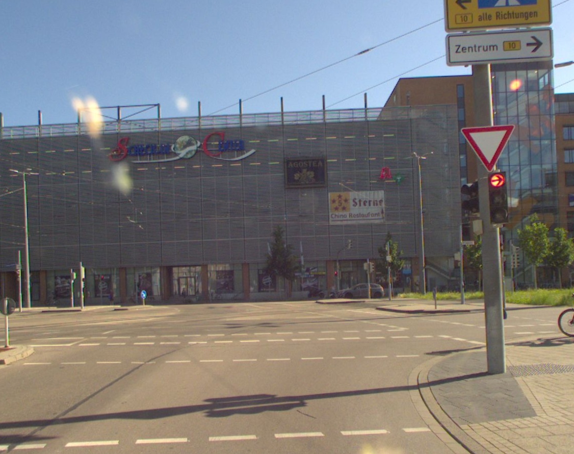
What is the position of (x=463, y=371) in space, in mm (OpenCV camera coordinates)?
(2903, 2382, 8221)

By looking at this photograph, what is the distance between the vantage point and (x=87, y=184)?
210 ft

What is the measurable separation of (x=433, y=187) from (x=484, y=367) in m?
57.7

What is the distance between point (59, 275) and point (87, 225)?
25.1 feet

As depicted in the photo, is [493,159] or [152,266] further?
[152,266]

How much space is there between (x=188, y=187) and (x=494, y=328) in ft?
192

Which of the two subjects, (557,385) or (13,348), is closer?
(557,385)

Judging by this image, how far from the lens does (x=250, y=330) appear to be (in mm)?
15688

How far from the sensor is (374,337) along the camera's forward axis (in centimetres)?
1330

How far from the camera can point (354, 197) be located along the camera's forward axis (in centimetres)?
6356

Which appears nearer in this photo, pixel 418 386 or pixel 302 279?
pixel 418 386

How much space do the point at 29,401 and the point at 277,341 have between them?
24.2ft

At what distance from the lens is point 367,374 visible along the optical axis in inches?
330

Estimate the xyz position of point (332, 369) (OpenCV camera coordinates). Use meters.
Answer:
(0.80, 2.54, 8.76)

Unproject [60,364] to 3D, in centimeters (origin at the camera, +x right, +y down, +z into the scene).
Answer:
(-443, 263, 911)

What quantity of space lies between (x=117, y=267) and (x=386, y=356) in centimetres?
5732

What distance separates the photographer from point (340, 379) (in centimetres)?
780

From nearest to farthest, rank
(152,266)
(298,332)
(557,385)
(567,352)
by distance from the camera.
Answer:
(557,385) < (567,352) < (298,332) < (152,266)

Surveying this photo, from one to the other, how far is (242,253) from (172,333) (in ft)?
156

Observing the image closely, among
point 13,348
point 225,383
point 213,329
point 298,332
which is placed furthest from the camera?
point 213,329

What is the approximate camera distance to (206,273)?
62.9 metres

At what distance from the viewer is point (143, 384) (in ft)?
24.1

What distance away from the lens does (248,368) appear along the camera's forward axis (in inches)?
347
